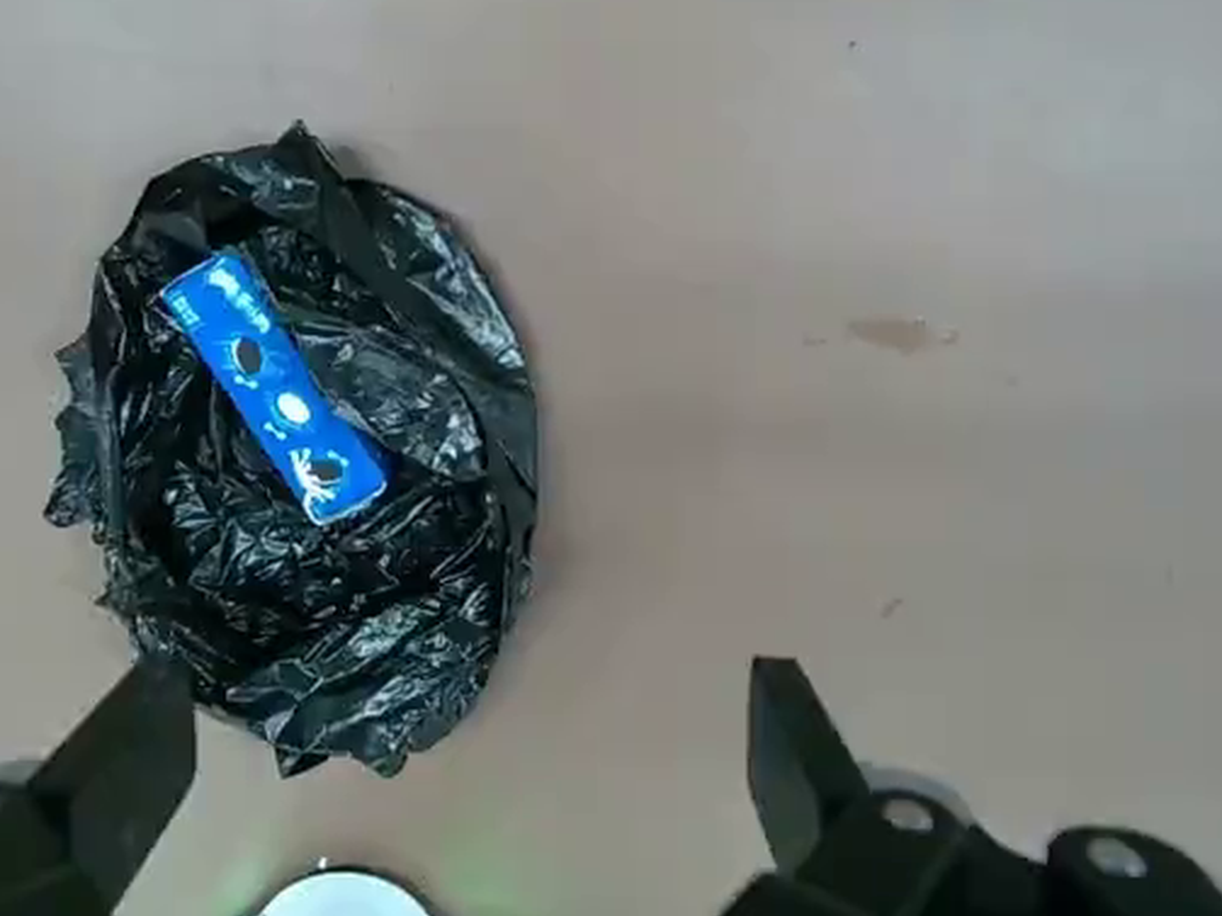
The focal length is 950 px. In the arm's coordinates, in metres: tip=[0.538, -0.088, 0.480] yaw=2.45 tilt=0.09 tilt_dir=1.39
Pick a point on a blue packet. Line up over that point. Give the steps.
Blue packet: at (331, 467)
Spot straight below the gripper: (494, 300)
Error right in the image ≈ -0.102 m
Error up in the image ≈ -0.100 m
Image right, in the arm's axes = (cos(yaw), sin(yaw)) = (cos(2.45), sin(2.45)) = (-0.770, 0.638)
Image up, in the arm's axes = (-sin(yaw), cos(yaw)) = (-0.638, -0.770)
Move = error right × image right + error up × image up = -0.102 × (-0.770, 0.638) + (-0.100) × (-0.638, -0.770) = (0.142, 0.012) m
Goal = tip + move = (0.538, -0.088) + (0.142, 0.012) = (0.680, -0.076) m
Distance to move = √(0.142² + 0.012²) = 0.143 m
Lined up to begin with (within 0.02 m)? 0.143 ≥ 0.02, so no
